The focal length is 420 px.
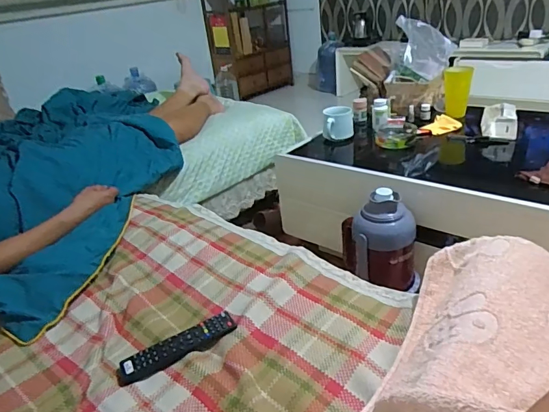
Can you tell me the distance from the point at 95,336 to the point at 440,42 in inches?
55.52

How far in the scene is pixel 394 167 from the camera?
5.533 ft

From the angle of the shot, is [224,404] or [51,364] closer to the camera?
[224,404]

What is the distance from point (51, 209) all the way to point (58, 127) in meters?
0.66

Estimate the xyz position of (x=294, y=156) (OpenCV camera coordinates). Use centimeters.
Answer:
(6.4, -15.7, 135.6)

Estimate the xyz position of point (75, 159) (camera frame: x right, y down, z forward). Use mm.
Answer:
(-518, -121, 1105)

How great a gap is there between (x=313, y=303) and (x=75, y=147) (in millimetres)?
804

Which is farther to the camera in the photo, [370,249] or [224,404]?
[370,249]

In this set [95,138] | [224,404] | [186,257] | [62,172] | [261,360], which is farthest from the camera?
[95,138]

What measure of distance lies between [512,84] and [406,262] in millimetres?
1939

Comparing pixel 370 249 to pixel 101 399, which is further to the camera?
pixel 370 249

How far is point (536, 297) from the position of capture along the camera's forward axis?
51.7 cm

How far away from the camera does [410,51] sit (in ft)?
4.85

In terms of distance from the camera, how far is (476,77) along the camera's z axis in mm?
2554

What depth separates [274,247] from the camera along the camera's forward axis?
840mm

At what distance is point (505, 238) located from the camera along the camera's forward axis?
598 millimetres

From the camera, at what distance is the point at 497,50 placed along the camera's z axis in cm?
244.7

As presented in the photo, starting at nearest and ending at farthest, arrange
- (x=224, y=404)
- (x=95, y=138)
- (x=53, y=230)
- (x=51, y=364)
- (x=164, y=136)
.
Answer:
(x=224, y=404), (x=51, y=364), (x=53, y=230), (x=95, y=138), (x=164, y=136)

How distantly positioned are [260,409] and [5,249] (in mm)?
638

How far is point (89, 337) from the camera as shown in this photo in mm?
697

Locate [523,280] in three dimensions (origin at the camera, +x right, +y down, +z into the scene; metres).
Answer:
(0.311, 0.093, 0.527)

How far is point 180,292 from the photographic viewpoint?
76.2 cm

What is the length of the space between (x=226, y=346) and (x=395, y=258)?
54.8 centimetres
